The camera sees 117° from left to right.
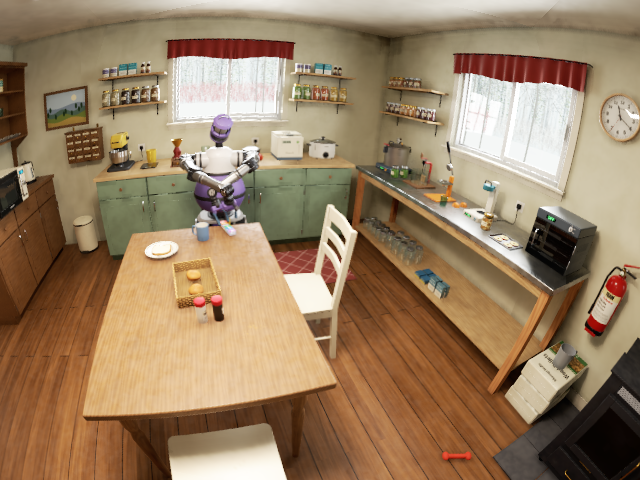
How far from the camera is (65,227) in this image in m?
2.896

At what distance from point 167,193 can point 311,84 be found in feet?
6.442

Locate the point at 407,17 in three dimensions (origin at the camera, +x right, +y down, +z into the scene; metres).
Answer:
(0.785, -1.997, 2.257)

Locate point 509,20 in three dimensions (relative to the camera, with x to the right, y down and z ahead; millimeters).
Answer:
(1407, -1630, 1633)

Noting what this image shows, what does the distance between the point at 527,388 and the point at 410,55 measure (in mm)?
3358

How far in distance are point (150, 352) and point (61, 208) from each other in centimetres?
308.4

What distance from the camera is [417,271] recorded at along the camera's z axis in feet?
8.713

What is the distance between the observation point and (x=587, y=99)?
1364 mm

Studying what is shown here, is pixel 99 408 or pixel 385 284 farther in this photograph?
pixel 385 284

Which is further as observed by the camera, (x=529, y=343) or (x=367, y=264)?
(x=367, y=264)

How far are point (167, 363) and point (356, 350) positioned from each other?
1.444 m

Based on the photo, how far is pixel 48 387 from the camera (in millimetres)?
1366

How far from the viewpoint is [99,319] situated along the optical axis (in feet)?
6.708

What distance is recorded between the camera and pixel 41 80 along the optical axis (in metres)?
2.096

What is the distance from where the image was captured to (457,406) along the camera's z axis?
1676mm

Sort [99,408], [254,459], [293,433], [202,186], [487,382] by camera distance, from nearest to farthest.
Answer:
[99,408] < [254,459] < [293,433] < [487,382] < [202,186]

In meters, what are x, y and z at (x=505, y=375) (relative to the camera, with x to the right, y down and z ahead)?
(1.190, 0.870, 1.646)

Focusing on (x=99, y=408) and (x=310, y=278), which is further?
(x=310, y=278)

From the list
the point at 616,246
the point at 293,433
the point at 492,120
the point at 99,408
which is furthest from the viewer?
the point at 492,120

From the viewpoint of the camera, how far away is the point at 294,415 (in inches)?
45.13

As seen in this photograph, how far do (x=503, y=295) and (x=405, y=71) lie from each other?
2.594 meters

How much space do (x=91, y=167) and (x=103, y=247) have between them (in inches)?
36.31

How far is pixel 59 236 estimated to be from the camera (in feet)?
8.728
